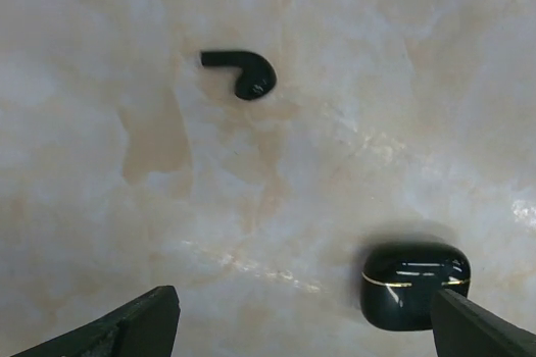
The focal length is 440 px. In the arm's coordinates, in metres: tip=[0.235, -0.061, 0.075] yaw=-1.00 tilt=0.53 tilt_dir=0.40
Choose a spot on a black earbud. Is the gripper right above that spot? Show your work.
Black earbud: pixel (256, 81)
Spot straight below the gripper: (286, 236)
Gap right in the picture ≈ -0.013 m
Gap up in the picture ≈ 0.070 m
Picture right, in the arm's axes = (cos(yaw), sin(yaw)) = (cos(-1.00), sin(-1.00)) = (0.540, -0.841)
Picture up, in the arm's axes = (-sin(yaw), cos(yaw)) = (0.841, 0.540)
Move = gap right × picture right + gap up × picture up = -0.013 × (0.540, -0.841) + 0.070 × (0.841, 0.540) = (0.052, 0.049) m
Target = tip + move = (0.235, -0.061) + (0.052, 0.049) = (0.287, -0.012) m
Distance to move = √(0.052² + 0.049²) = 0.071 m
Lined up (within 0.02 m)? 0.071 ≥ 0.02, so no
